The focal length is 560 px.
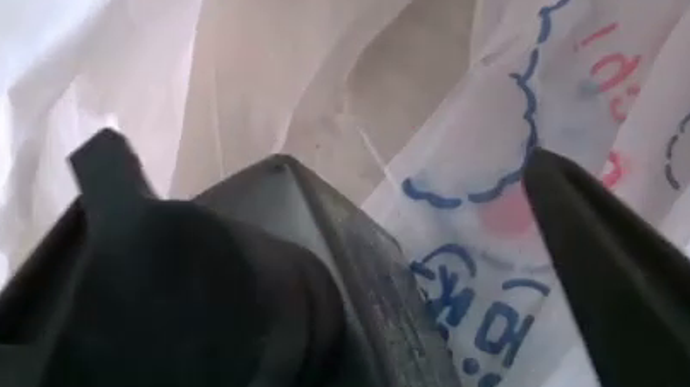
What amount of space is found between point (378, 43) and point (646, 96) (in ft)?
0.30

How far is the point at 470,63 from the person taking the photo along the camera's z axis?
0.659ft

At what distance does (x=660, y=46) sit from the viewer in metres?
0.15

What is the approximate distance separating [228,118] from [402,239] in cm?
8.7

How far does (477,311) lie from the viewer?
169 mm

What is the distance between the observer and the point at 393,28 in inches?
8.30

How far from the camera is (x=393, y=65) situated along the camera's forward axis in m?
0.21

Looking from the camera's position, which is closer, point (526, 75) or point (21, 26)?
point (526, 75)

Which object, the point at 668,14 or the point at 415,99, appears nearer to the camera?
the point at 668,14

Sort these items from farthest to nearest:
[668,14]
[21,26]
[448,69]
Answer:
1. [21,26]
2. [448,69]
3. [668,14]

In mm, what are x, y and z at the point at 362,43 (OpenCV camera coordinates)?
(6, -57, 213)

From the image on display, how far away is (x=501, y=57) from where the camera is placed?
19.2 centimetres

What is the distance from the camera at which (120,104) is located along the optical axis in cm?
24.2

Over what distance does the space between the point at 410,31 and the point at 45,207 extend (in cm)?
17.3

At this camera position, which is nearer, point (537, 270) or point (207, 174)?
point (537, 270)

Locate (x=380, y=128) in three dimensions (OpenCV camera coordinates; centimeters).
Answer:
(1.2, -2.3, 20.5)

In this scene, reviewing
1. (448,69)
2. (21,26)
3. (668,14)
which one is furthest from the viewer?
(21,26)

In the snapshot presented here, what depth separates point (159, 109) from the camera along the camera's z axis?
23.5cm

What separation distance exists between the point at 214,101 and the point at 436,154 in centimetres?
9.4

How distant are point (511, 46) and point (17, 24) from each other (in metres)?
0.24

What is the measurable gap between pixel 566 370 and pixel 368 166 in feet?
0.30

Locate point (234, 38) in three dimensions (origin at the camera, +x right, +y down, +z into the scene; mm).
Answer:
(-47, -66, 234)

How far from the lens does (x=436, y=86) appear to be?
0.20m
